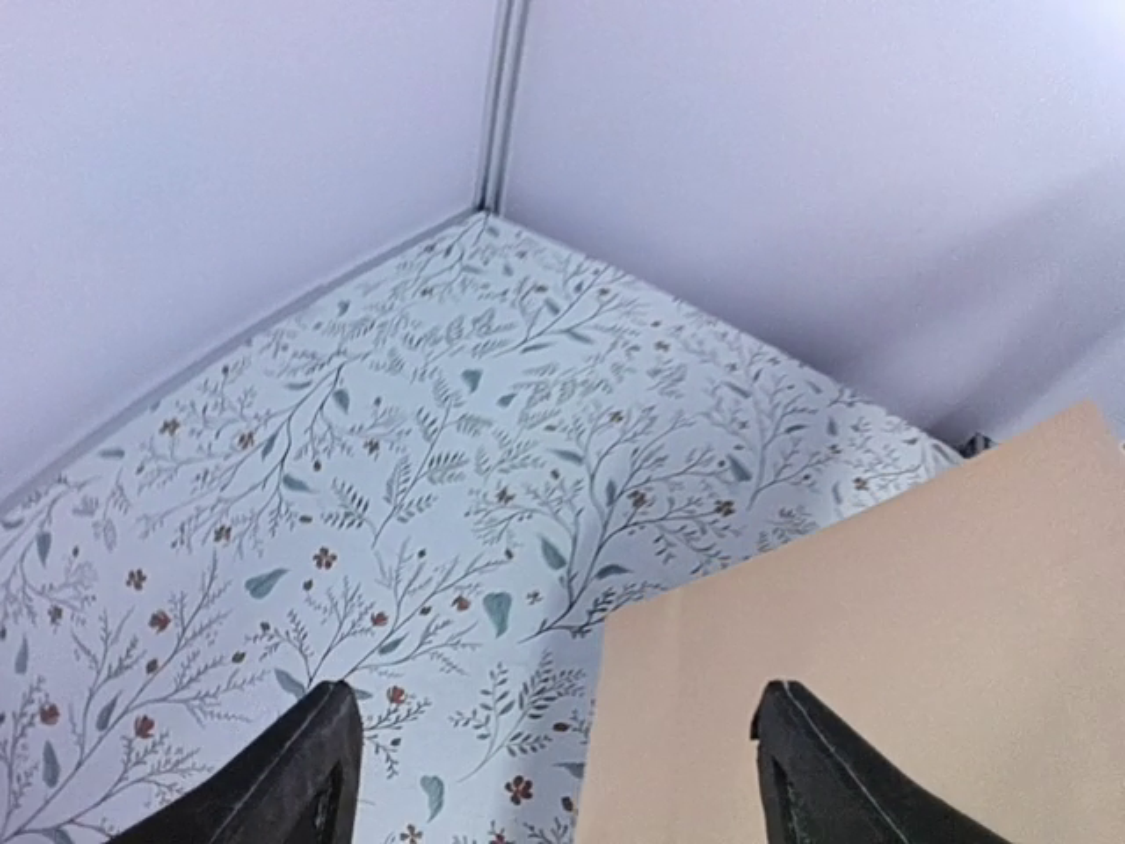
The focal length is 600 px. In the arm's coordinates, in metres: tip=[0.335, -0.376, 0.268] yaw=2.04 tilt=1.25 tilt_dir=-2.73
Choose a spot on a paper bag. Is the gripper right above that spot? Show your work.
Paper bag: pixel (951, 616)
Going straight down, the gripper lands at: (473, 841)
Offset right in the picture ≈ 0.141 m
Offset up in the picture ≈ 0.039 m
Picture right, in the arm's axes = (cos(yaw), sin(yaw)) = (cos(2.04), sin(2.04)) = (-0.452, 0.892)
Picture up, in the arm's axes = (-sin(yaw), cos(yaw)) = (-0.892, -0.452)
Move = offset right × picture right + offset up × picture up = 0.141 × (-0.452, 0.892) + 0.039 × (-0.892, -0.452) = (-0.099, 0.108) m
Goal = tip + move = (0.335, -0.376) + (-0.099, 0.108) = (0.236, -0.268) m
Distance to move = √((-0.099)² + 0.108²) = 0.147 m
Lined up (within 0.02 m)? 0.147 ≥ 0.02, so no
